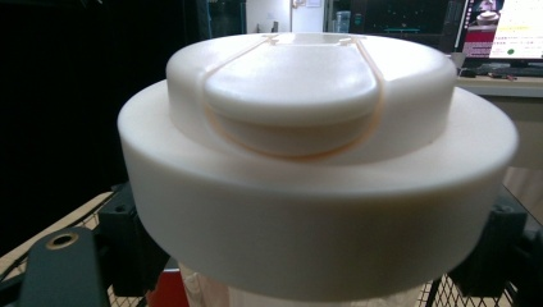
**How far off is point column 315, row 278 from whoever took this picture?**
I'd say 48 mm.

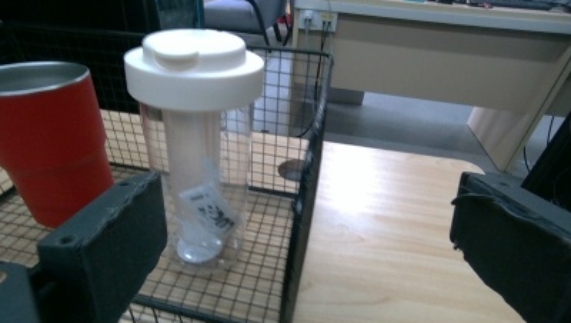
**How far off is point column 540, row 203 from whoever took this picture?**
I'd say 70 mm.

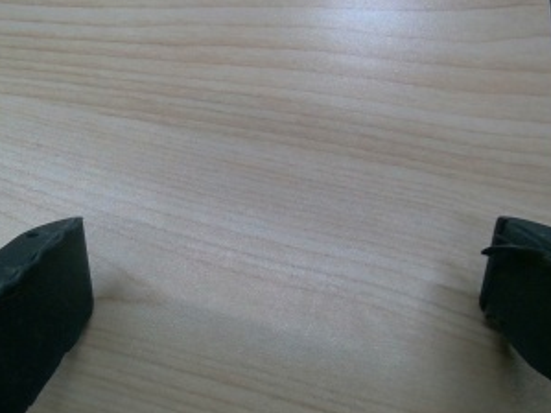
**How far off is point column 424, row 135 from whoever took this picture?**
I'd say 121 mm.

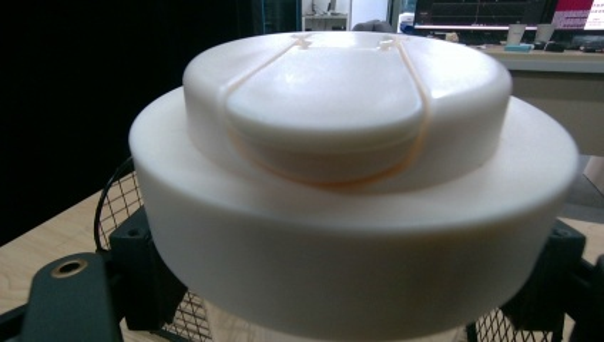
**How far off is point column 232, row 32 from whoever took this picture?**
I'd say 1301 mm.

